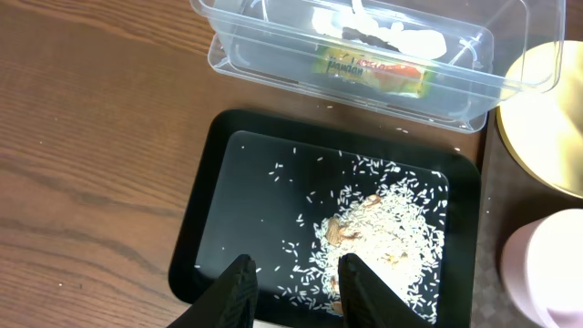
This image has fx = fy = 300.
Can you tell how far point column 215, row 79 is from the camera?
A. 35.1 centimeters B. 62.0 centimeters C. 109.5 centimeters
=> A
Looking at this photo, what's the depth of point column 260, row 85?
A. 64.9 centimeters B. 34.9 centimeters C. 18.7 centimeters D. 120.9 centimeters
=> B
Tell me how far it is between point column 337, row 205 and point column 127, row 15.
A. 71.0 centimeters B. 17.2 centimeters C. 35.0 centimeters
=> C
